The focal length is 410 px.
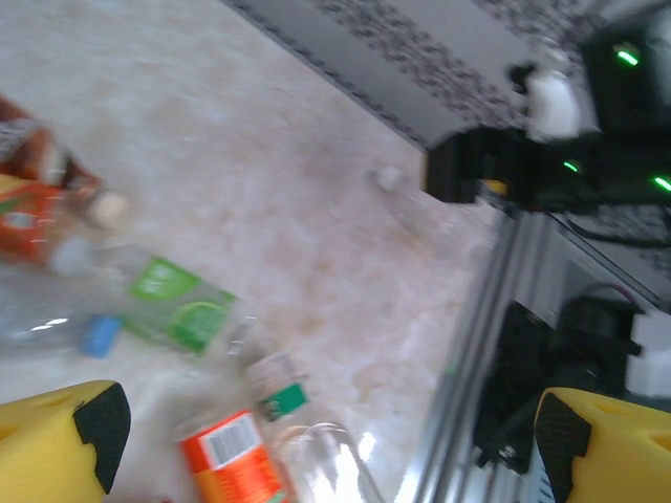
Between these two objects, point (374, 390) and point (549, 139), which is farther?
point (374, 390)

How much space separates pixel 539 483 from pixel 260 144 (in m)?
0.49

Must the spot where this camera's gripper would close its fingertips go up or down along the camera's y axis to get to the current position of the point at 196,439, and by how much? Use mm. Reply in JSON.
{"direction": "down", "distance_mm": 91}

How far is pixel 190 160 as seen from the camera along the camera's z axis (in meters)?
0.45

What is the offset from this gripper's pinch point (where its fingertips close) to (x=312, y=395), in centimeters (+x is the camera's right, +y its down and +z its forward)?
(-1.5, 9.6, 28.9)

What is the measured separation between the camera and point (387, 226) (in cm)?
51.6

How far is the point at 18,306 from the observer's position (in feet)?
1.01

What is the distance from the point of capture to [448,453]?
1.346ft

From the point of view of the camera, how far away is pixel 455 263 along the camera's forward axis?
53.4 centimetres

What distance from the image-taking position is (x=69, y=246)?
1.038 feet

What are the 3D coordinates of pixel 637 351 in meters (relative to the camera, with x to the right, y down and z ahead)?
(0.261, 0.082, 0.344)

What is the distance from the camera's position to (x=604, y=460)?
0.07 m

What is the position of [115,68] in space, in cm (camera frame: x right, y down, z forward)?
(-24.1, -21.1, 46.2)

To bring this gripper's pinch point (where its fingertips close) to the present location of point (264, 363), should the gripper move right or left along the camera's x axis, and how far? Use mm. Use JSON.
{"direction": "left", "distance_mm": 53}

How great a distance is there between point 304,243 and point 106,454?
374mm

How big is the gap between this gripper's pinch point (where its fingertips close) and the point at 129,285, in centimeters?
26.3

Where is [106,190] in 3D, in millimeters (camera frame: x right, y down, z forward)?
(-196, -57, 361)

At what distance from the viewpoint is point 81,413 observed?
0.08 metres

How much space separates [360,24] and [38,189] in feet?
1.60

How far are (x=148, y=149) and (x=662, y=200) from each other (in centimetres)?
44.4

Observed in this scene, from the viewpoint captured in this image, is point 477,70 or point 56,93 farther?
point 477,70

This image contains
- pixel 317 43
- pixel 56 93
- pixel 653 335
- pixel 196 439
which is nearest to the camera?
pixel 196 439

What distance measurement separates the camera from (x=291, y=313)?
0.41m

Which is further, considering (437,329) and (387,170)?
(387,170)

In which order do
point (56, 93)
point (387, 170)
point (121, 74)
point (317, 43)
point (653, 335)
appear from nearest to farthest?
point (653, 335)
point (56, 93)
point (121, 74)
point (387, 170)
point (317, 43)

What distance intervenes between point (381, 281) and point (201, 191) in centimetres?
22.0

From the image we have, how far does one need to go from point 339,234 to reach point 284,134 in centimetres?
14.9
